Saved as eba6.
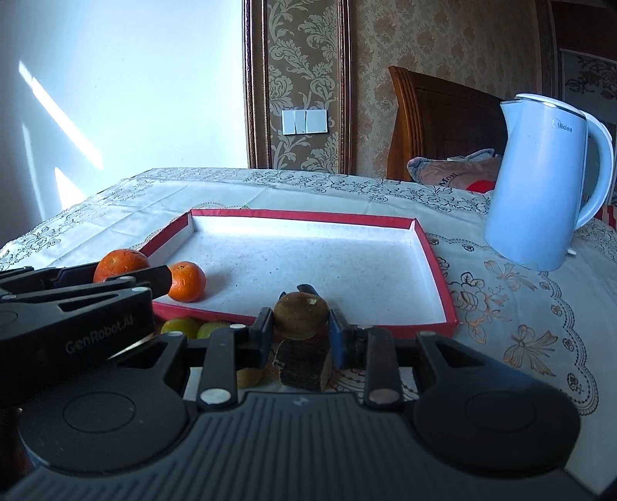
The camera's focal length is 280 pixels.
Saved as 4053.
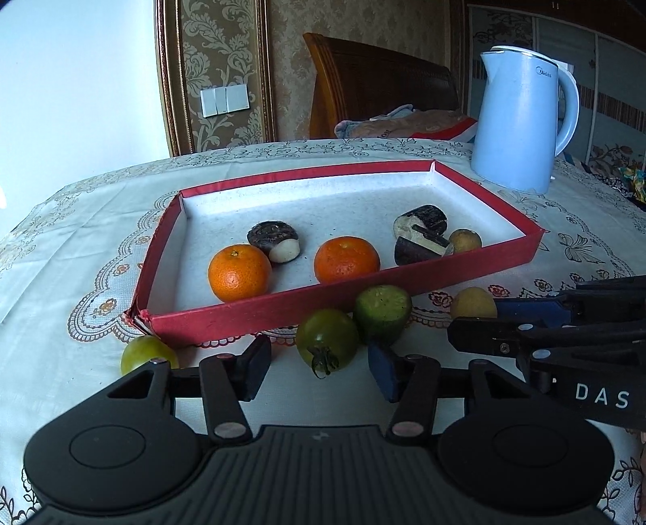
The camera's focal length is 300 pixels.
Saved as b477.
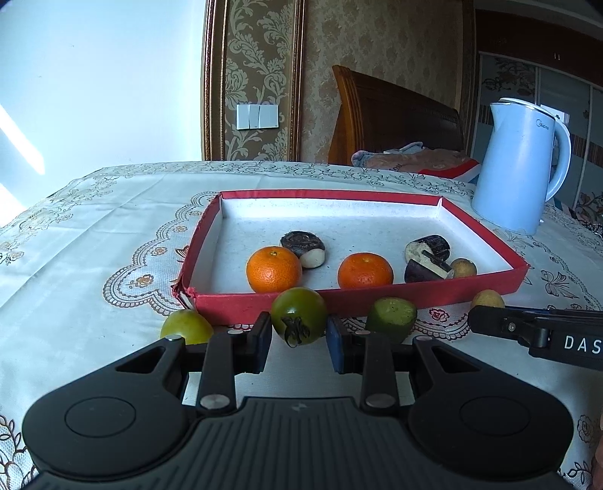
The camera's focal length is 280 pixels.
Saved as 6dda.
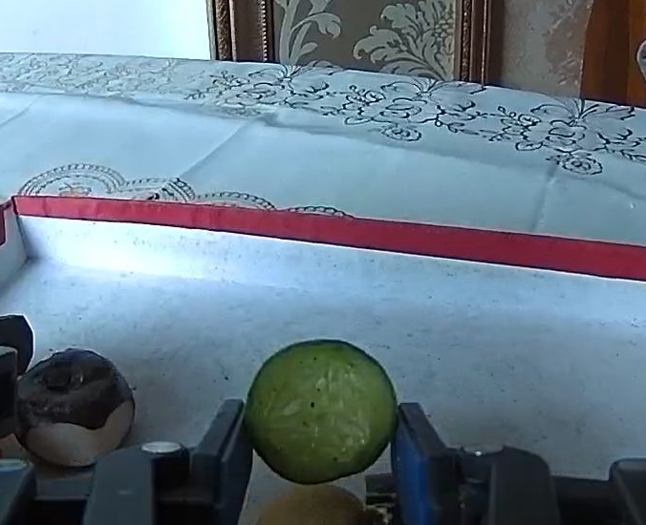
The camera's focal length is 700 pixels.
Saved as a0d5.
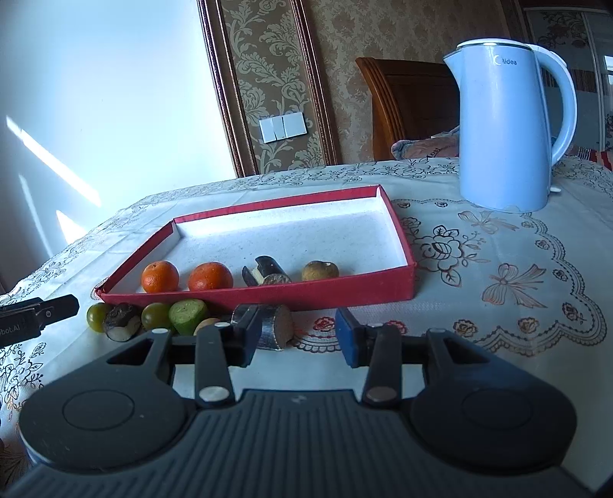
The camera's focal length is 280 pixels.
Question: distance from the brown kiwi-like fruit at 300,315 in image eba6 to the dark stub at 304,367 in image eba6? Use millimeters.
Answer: 60

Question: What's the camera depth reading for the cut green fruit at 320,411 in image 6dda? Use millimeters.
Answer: 132

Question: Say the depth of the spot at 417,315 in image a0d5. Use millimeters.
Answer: 197

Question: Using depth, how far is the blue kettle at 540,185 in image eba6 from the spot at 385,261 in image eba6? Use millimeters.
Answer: 240

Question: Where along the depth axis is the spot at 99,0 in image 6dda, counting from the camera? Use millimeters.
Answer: 854

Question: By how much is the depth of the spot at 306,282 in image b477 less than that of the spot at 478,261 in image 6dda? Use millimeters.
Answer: 40

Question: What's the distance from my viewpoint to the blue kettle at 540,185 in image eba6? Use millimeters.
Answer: 271

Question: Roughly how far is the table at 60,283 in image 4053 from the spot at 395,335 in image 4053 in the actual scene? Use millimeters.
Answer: 313

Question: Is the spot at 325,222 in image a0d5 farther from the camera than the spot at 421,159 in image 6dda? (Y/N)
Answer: N

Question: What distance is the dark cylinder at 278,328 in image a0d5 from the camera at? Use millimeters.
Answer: 187

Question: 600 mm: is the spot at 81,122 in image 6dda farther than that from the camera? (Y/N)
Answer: N

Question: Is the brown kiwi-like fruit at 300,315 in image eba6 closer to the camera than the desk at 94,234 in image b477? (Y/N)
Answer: Y

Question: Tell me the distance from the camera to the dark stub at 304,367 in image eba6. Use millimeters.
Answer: 175

